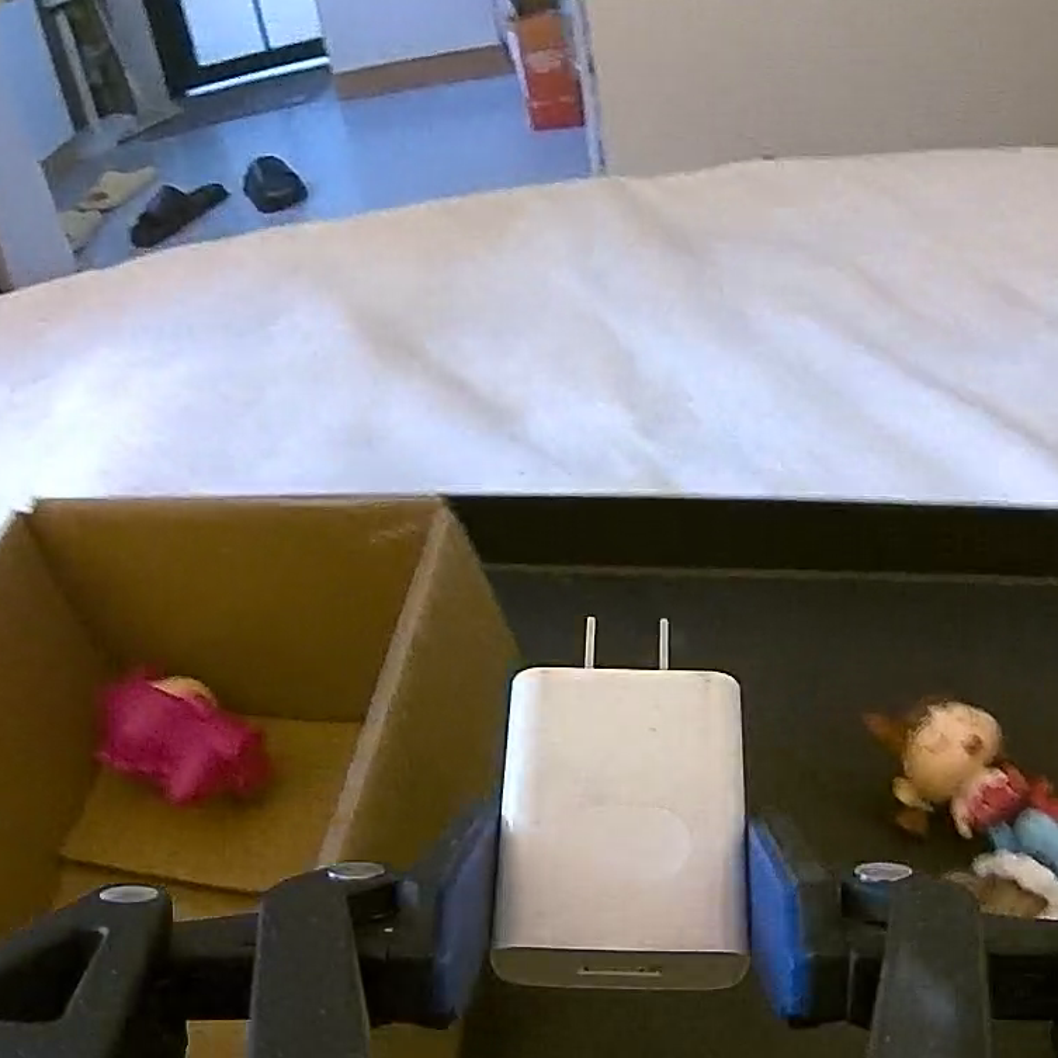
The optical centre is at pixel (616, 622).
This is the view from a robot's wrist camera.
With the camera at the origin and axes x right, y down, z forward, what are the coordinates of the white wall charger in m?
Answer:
[-0.001, 0.030, 0.124]
